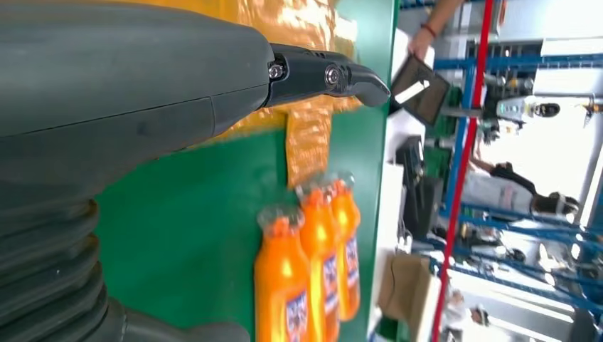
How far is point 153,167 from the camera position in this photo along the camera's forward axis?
10.94 inches
